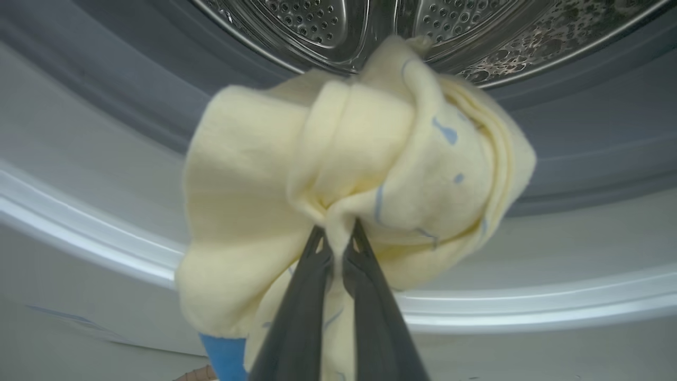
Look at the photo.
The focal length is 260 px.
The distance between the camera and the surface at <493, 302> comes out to 147 mm.
